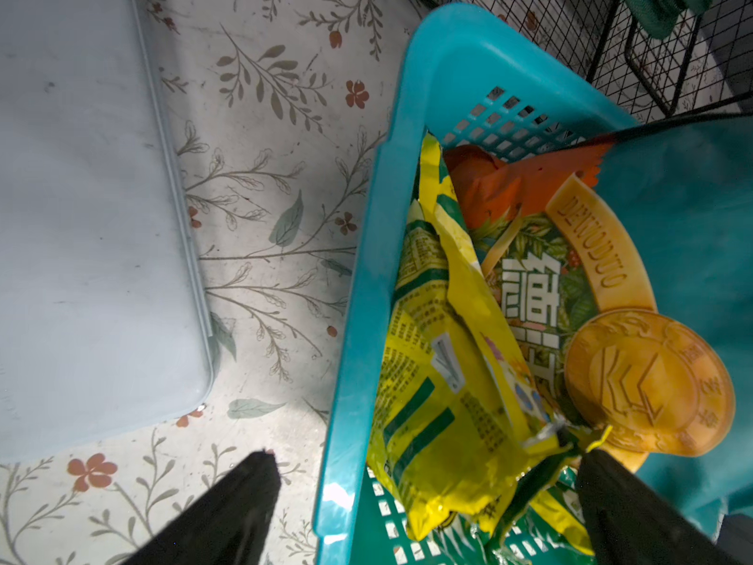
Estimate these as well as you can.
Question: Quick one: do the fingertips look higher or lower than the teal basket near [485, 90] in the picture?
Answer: The fingertips are lower in the picture.

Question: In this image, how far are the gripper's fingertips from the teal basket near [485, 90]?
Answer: 15.5 cm from the fingertips.

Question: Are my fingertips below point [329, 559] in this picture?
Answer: No.

